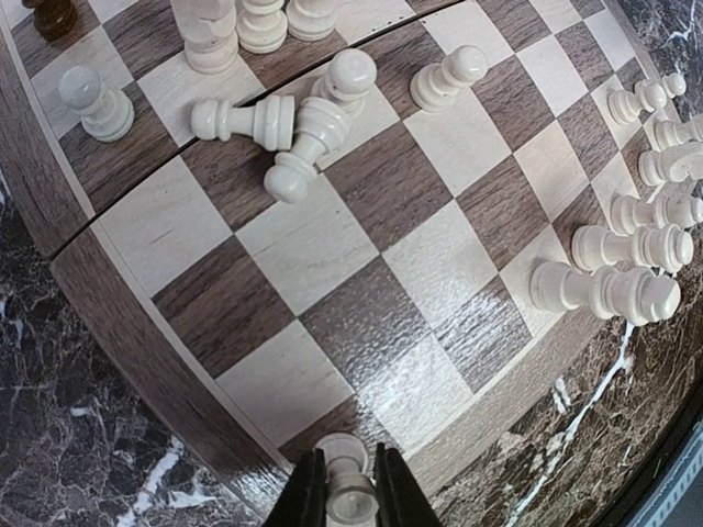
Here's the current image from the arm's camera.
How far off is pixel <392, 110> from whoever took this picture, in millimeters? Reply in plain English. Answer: The z-distance from the camera to pixel <392, 110> is 110 mm.
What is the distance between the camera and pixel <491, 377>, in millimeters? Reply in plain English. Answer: From where the picture was taken, pixel <491, 377> is about 121 mm away.
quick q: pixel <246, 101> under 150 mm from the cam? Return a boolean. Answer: True
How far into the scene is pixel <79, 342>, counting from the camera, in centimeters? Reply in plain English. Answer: Pixel <79, 342> sits 11.5 cm from the camera.
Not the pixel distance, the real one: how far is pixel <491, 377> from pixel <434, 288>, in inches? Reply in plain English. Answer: Taking depth into account, pixel <491, 377> and pixel <434, 288> are 1.6 in apart.
